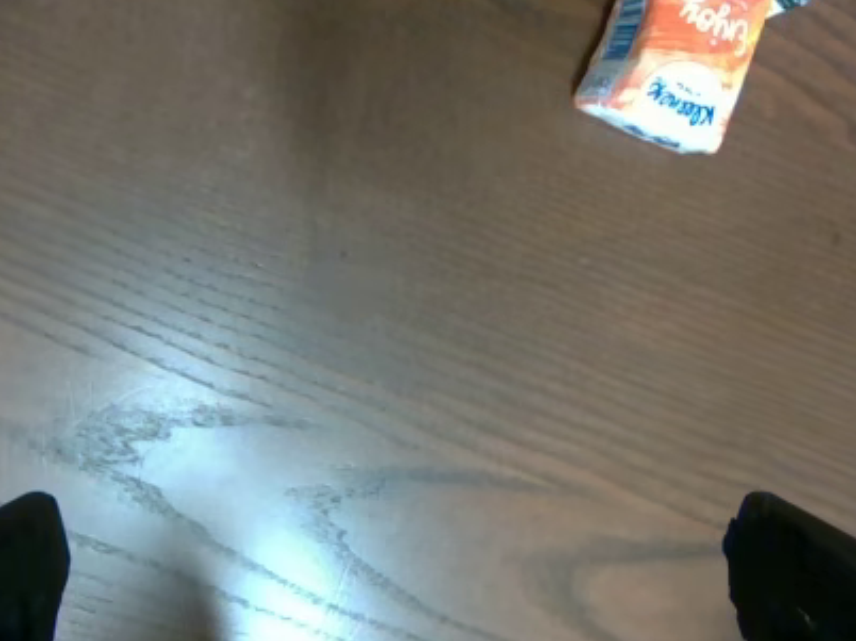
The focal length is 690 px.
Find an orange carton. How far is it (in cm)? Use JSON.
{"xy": [663, 84], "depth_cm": 25.1}
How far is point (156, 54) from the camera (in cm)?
25.5
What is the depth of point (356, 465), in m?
0.288
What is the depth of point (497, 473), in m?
0.299
